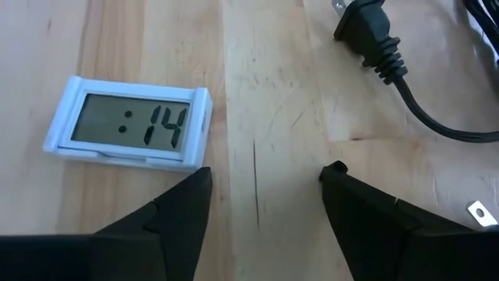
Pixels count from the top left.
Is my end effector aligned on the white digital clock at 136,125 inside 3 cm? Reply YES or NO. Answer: NO.
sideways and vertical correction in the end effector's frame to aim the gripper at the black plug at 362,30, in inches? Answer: 1.6 in to the right / 2.4 in up.
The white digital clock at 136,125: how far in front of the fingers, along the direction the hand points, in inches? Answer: 0.3 in.
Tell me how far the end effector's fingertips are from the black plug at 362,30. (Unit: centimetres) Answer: 8.1 cm.
